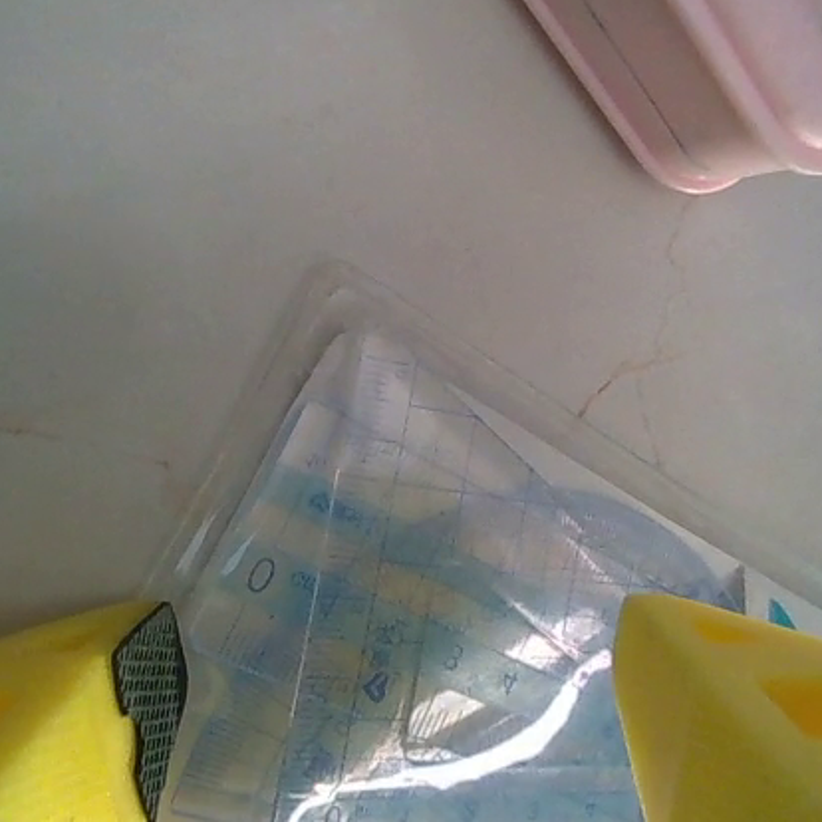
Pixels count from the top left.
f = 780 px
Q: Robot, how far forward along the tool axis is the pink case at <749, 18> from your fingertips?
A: 0.027 m
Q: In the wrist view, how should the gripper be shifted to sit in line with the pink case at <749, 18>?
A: 0.041 m to the right; 0.067 m up
